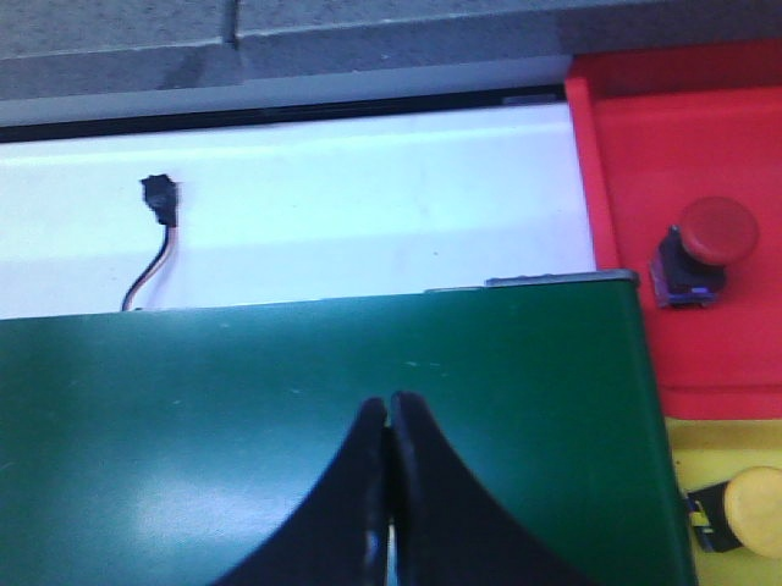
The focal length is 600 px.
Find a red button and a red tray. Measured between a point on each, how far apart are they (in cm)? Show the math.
Red button: at (715, 232), depth ≈ 30.5 cm
Red tray: at (623, 158), depth ≈ 41.3 cm
Difference in the image plane ≈ 5.9 cm
Depth difference = 41.3 - 30.5 = 10.8 cm
Distance = √(difference in the image plane² + depth difference²) = √(5.9² + 10.8²) = 12.3 cm
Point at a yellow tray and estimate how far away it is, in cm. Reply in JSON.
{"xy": [686, 442], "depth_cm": 33.0}
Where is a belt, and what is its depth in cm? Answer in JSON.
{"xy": [183, 402], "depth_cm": 31.2}
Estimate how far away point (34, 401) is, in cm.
32.2
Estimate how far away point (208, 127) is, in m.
0.471
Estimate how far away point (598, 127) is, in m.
0.424
